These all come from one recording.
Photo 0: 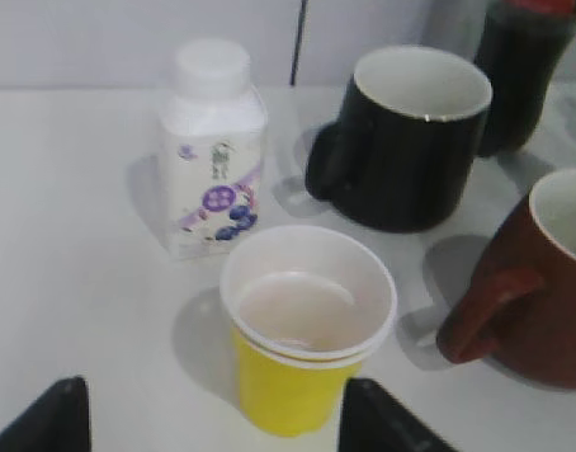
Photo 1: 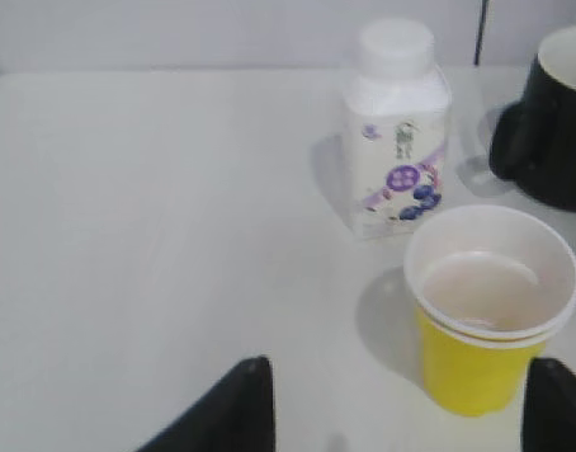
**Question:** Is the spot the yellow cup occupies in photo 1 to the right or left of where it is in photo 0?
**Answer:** right

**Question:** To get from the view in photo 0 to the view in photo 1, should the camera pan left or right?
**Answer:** left

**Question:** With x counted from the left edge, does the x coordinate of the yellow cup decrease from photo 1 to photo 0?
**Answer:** yes

